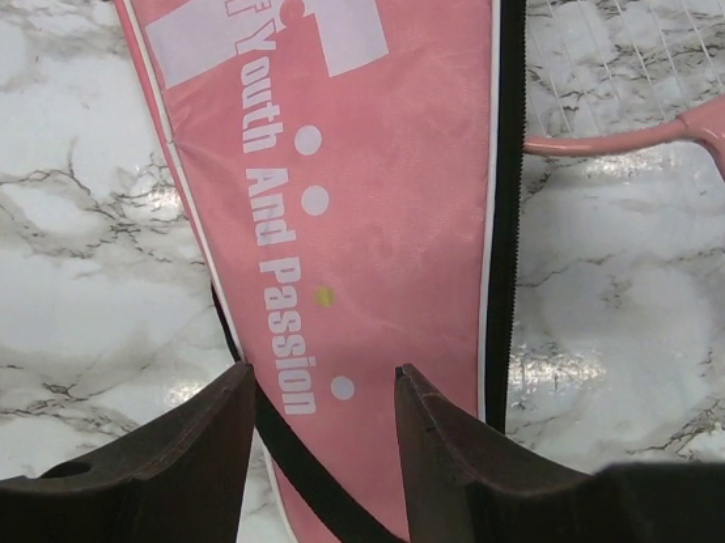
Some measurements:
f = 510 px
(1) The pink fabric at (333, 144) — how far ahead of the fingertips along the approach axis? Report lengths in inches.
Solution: 4.2 inches from the fingertips.
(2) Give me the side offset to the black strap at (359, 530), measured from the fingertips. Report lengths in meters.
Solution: From here, 0.012 meters right.
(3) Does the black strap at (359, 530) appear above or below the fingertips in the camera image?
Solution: The black strap at (359, 530) appears below the fingertips in the camera image.
